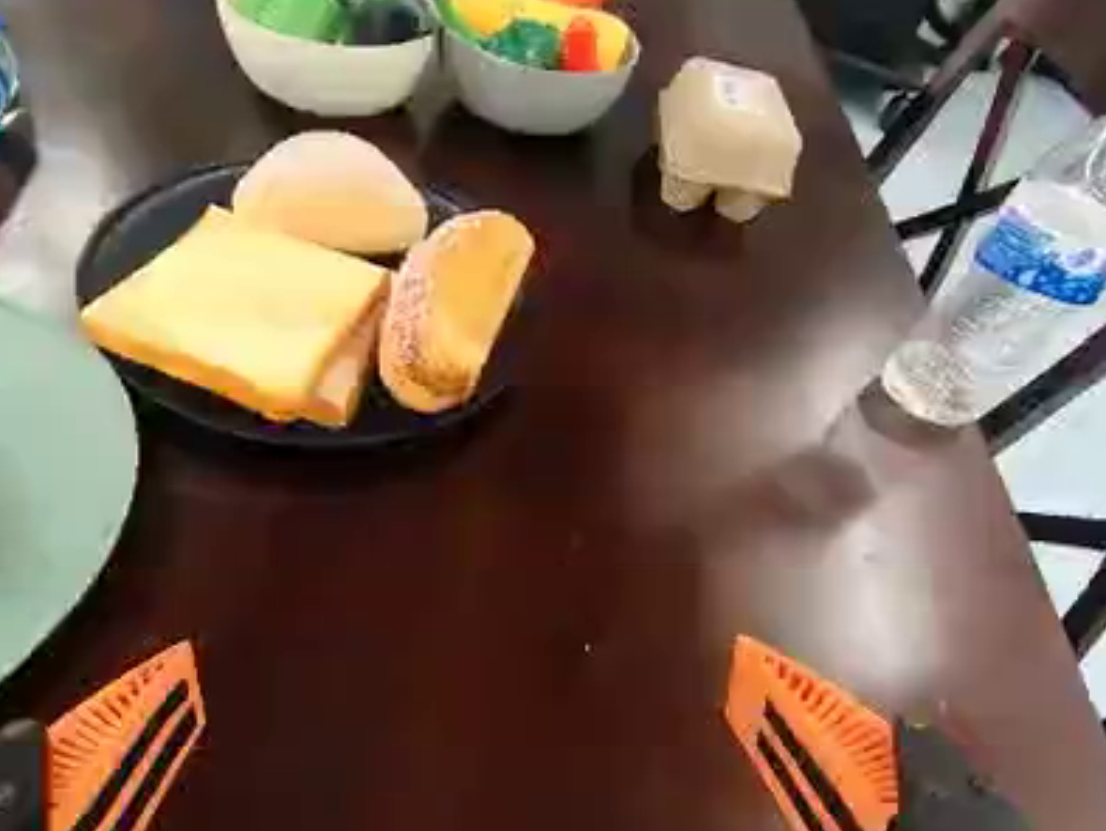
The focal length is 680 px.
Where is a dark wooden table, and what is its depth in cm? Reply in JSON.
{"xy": [465, 649], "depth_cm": 28.4}
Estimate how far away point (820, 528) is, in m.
0.35
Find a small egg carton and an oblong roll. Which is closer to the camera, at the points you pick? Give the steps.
Small egg carton: at (727, 136), depth ≈ 48.5 cm
Oblong roll: at (460, 308), depth ≈ 32.5 cm
Compare the depths: 32.5 < 48.5
Answer: oblong roll
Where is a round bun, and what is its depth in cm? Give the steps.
Pixel: (336, 190)
Edge pixels: (252, 166), (426, 216)
Apparent size = √((426 - 252)² + (216 - 166)²) = 181 px
Actual size ≈ 10.3 cm
Distance from the camera = focal length × actual size / apparent size = 680 × 10.3 / 181 = 38.7 cm
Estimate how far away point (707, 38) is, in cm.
75.9
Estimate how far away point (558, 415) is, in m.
0.38
